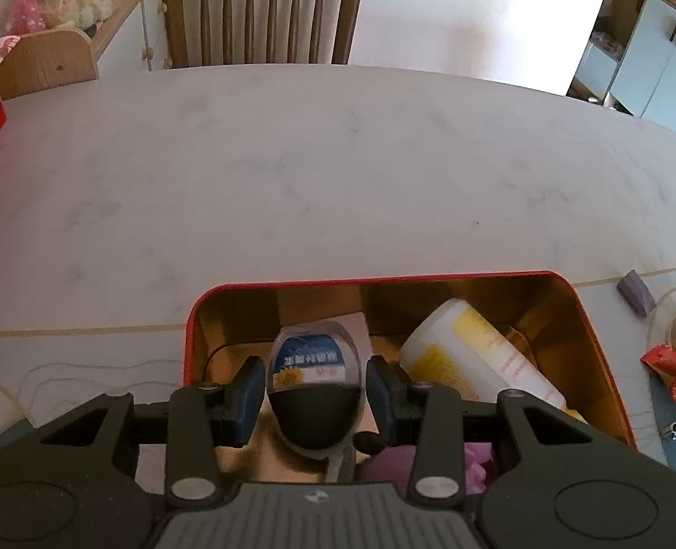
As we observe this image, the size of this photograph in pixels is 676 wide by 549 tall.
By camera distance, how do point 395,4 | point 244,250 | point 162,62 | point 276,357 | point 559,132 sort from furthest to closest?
point 395,4 > point 162,62 > point 559,132 > point 244,250 > point 276,357

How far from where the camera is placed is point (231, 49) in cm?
87.6

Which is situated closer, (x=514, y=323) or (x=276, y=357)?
(x=276, y=357)

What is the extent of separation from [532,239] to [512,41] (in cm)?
108.1

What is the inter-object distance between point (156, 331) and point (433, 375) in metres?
0.146

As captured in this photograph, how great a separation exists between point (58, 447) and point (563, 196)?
391 millimetres

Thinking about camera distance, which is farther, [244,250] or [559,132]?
[559,132]

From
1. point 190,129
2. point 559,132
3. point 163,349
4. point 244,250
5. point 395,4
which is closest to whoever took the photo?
point 163,349

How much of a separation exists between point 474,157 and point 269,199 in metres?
0.189

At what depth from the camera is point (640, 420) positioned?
0.693 feet

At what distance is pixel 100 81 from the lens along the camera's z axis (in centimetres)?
36.3

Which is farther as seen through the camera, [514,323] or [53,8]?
[53,8]

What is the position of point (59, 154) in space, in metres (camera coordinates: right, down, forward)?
(-0.238, -0.103, 0.288)

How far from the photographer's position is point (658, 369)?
228 mm

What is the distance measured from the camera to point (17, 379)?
176 millimetres

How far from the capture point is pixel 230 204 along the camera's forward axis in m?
0.274

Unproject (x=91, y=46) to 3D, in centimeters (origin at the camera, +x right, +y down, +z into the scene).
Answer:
(-26.7, -25.1, 34.6)

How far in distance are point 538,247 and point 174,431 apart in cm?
28.8

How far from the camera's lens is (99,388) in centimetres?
18.6

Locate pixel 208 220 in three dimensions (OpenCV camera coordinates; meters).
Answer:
(-0.085, -0.035, 0.264)

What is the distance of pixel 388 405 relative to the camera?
0.104 meters

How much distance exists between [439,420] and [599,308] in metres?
0.248

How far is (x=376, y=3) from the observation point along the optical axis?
2.970 ft
